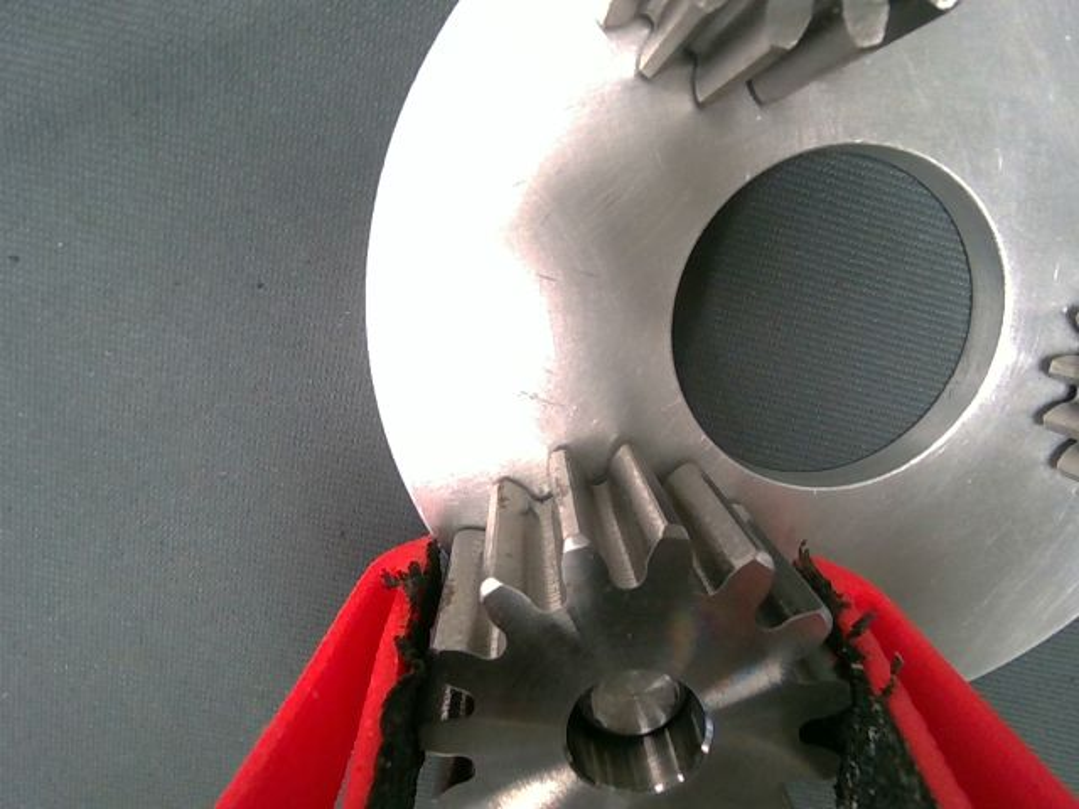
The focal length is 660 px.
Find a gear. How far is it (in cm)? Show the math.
Pixel: (631, 658)
Edges: (435, 626), (830, 626)
Apparent size = 830 − 435 = 395 px
True size ≈ 4.4 cm
Depth = focal length × true size / apparent size = 660 × 4.4 / 395 = 7.4 cm
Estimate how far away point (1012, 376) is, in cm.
10.3
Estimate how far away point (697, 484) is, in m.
0.09
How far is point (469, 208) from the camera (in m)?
0.09
